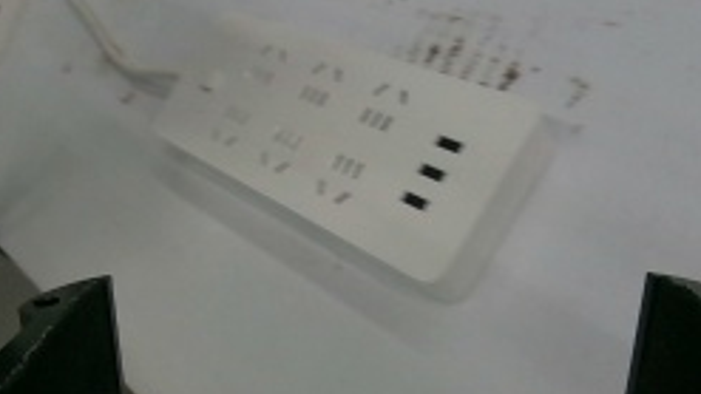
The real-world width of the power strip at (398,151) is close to 8 cm.
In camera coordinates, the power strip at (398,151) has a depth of 27 cm.
